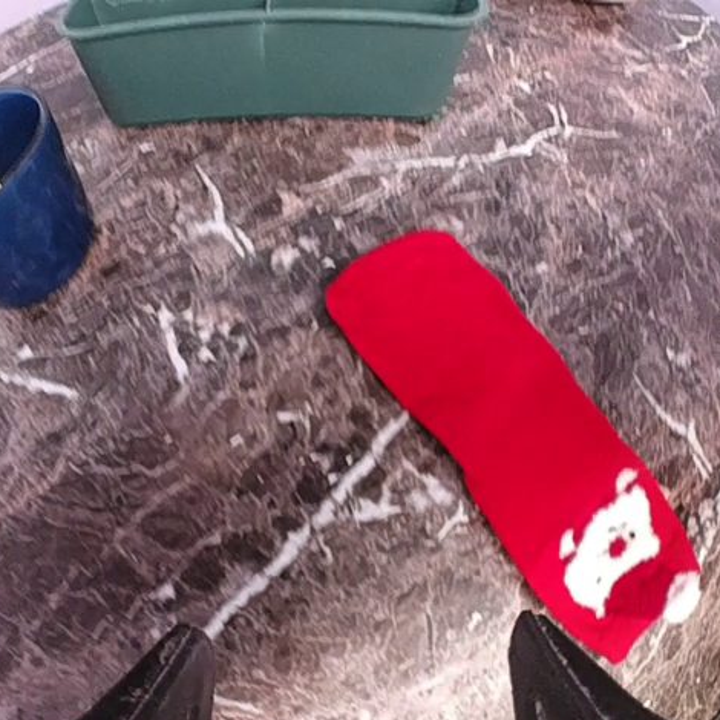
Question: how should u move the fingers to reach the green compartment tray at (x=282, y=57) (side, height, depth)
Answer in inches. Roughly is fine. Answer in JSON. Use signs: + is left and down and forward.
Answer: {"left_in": 1, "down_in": -5, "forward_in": 9}

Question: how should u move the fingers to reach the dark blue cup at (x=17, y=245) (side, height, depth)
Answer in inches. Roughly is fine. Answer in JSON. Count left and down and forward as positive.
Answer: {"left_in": 6, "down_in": -2, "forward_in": 6}

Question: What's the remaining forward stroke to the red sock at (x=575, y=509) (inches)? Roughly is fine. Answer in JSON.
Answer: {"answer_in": 4}

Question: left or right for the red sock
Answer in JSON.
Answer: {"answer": "right"}

